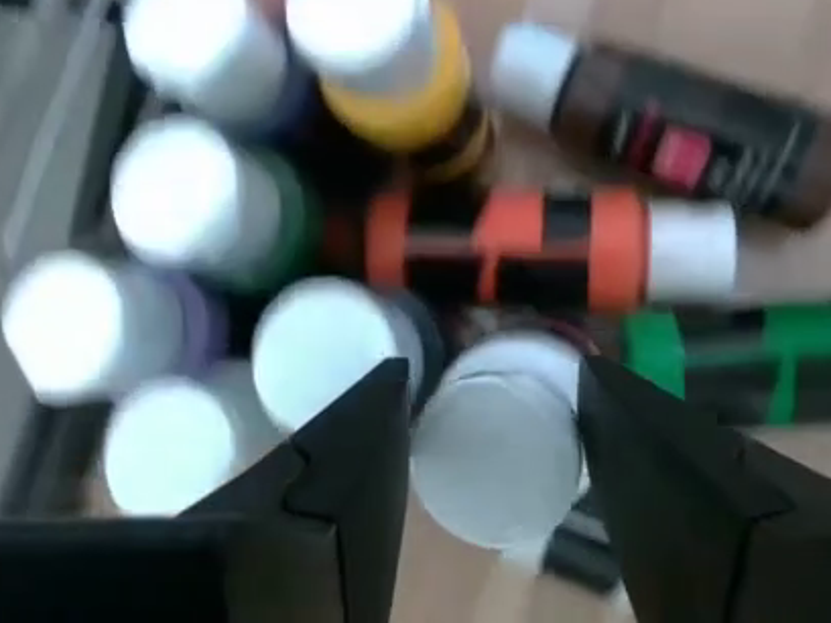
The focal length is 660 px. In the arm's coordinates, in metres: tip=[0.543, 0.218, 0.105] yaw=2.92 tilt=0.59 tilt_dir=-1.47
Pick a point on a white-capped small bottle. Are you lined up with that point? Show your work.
White-capped small bottle: pixel (490, 445)
Spot straight below the gripper: (490, 378)
Gap right in the image ≈ 0.001 m
Gap up in the image ≈ -0.010 m
Image right, in the arm's axes = (cos(yaw), sin(yaw)) = (cos(2.92), sin(2.92)) = (-0.976, 0.220)
Image up, in the arm's axes = (-sin(yaw), cos(yaw)) = (-0.220, -0.976)
Move = gap right · image right + gap up · image up = 0.001 · (-0.976, 0.220) + (-0.010) · (-0.220, -0.976) = (0.001, 0.010) m
New position = tip + move = (0.543, 0.218) + (0.001, 0.010) = (0.544, 0.228) m
Length of the move = √(0.001² + 0.010²) = 0.010 m
Lined up (within 0.02 m)? 0.010 < 0.02, so yes
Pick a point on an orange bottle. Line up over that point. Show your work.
Orange bottle: pixel (537, 242)
Spot straight below the gripper: (490, 378)
Gap right in the image ≈ 0.007 m
Gap up in the image ≈ 0.032 m
Image right, in the arm's axes = (cos(yaw), sin(yaw)) = (cos(2.92), sin(2.92)) = (-0.976, 0.220)
Image up, in the arm's axes = (-sin(yaw), cos(yaw)) = (-0.220, -0.976)
Move = gap right · image right + gap up · image up = 0.007 · (-0.976, 0.220) + 0.032 · (-0.220, -0.976) = (-0.014, -0.030) m
New position = tip + move = (0.543, 0.218) + (-0.014, -0.030) = (0.529, 0.188) m
Length of the move = √((-0.014)² + (-0.030)²) = 0.033 m
Lined up before moving (within 0.02 m)? 0.033 ≥ 0.02, so no
